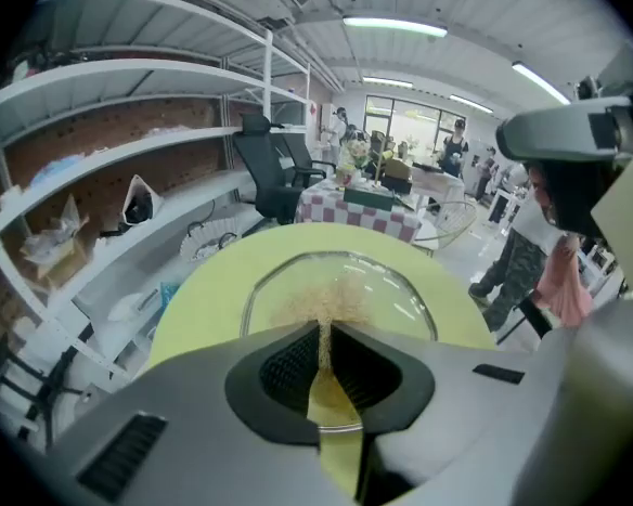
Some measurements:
Tell me how far into the scene the point at (x=325, y=221) sits, measured from the camera. (Unit: feet) No need to be exact.
About 3 ft.
Tell me how far into the scene the point at (x=278, y=138) sits, measured from the camera. (Unit: feet) No need to be exact.
About 7 ft.
Tell me how far into the scene the point at (x=334, y=157) sits, measured from the camera. (Unit: feet) No need to be exact.
About 11 ft.
Tell me how far into the scene the point at (x=407, y=121) sits, measured from the camera. (Unit: feet) No need to be exact.
About 13 ft.
Tell me how far into the scene the point at (x=310, y=108) sits, measured from the camera. (Unit: feet) No need to be exact.
About 7 ft.
Any idea how far the point at (x=278, y=138) is from the point at (x=334, y=157), in feet? No need to be exact.
About 5 ft.
